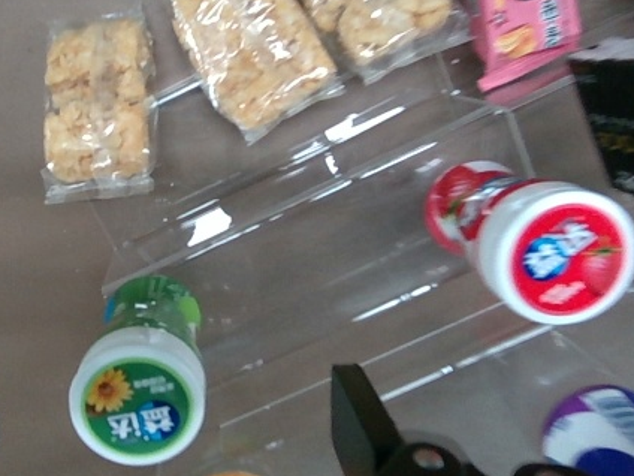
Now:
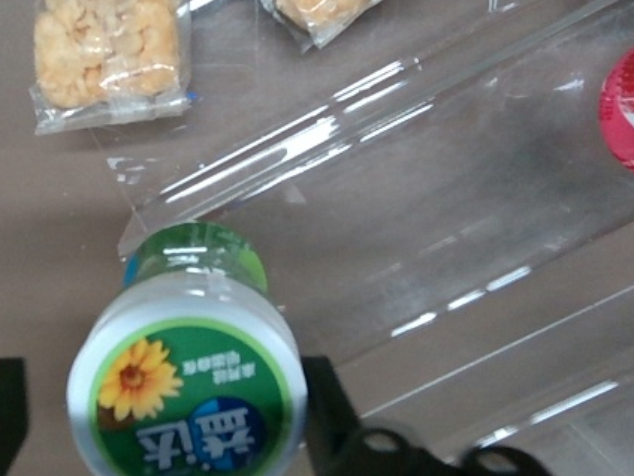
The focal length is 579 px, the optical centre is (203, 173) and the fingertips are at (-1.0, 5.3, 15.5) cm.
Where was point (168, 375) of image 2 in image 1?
[125, 388]
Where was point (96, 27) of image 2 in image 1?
[89, 127]
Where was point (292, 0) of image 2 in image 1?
[230, 110]
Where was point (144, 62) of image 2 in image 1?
[122, 155]
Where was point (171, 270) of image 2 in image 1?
[130, 323]
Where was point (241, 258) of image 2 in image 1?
[181, 304]
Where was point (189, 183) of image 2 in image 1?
[156, 233]
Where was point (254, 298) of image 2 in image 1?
[178, 344]
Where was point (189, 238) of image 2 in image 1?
[147, 290]
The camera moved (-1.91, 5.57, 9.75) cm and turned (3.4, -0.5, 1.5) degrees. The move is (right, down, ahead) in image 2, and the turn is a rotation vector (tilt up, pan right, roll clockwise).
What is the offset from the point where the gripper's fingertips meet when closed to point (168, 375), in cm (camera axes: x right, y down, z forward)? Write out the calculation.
Match in image 1: (125, 388)
Lens distortion: small
With the camera's turn undone = (125, 388) rotated by (-3.4, 0.5, -1.5) degrees = (135, 430)
Shift in y = 430 − 375 = 55 px
Pixels from centre = 430 − 173 = 257 px
Depth = (focal length × move down − pixels from centre × move ahead) ÷ shift = (579 × 5.57 − 257 × 9.75) ÷ 55 = (3225.03 − 2505.75) ÷ 55 = 719.28 ÷ 55 = 13.1 cm
Right of the camera = (x − centre x) × depth ÷ focal length = (168 − 203) × 13.1 ÷ 579 = -0.8 cm
Down from the camera = (y − centre y) × depth ÷ focal length = (375 − 173) × 13.1 ÷ 579 = 4.6 cm
Offset = (right, down, depth) − fingertips = (-0.8, 4.6, 13.1) − (-1.0, 5.3, 15.5) = (0.2, -0.7, -2.4) cm
Between the fingers? maybe
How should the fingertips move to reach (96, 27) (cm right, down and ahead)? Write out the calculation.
Match in image 1: (89, 127)
Lens distortion: small
With the camera's turn undone = (89, 127) rotated by (-3.4, 0.5, -1.5) degrees = (94, 164)
Shift in y = 164 − 27 = 137 px
Pixels from centre = 164 − 173 = -9 px
Depth = (focal length × move down − pixels from centre × move ahead) ÷ shift = (579 × 5.57 − (-9) × 9.75) ÷ 137 = (3225.03 − (-87.75)) ÷ 137 = 3312.78 ÷ 137 = 24.2 cm
Right of the camera = (x − centre x) × depth ÷ focal length = (96 − 203) × 24.2 ÷ 579 = -4.5 cm
Down from the camera = (y − centre y) × depth ÷ focal length = (27 − 173) × 24.2 ÷ 579 = -6.1 cm
Offset = (right, down, depth) − fingertips = (-4.5, -6.1, 24.2) − (-1.0, 5.3, 15.5) = (-3.5, -11.4, 8.7) cm
Between the fingers? no
